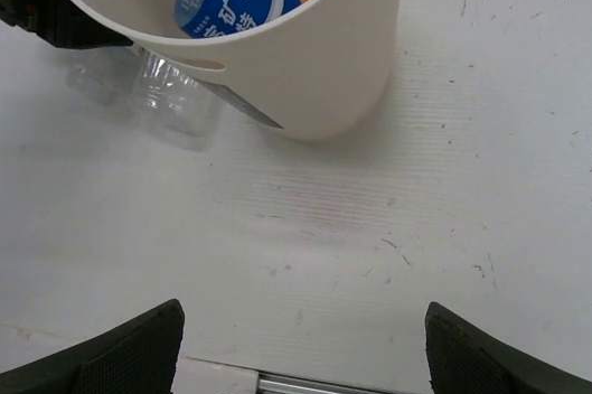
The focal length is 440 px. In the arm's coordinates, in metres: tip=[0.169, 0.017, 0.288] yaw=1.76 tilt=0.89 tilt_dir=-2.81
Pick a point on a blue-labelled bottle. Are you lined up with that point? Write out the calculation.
Blue-labelled bottle: at (207, 11)
Going straight down, the gripper lands at: (365, 276)
Error right in the image ≈ -0.090 m
Error up in the image ≈ 0.176 m
Image right, in the arm's axes = (cos(yaw), sin(yaw)) = (cos(1.76), sin(1.76)) = (-0.188, 0.982)
Image up, in the arm's axes = (-sin(yaw), cos(yaw)) = (-0.982, -0.188)
Move = error right × image right + error up × image up = -0.090 × (-0.188, 0.982) + 0.176 × (-0.982, -0.188) = (-0.156, -0.121) m
New position = tip + move = (0.169, 0.017) + (-0.156, -0.121) = (0.013, -0.104) m
Distance to move = √((-0.156)² + (-0.121)²) = 0.197 m
Lined up (within 0.02 m)? 0.197 ≥ 0.02, so no
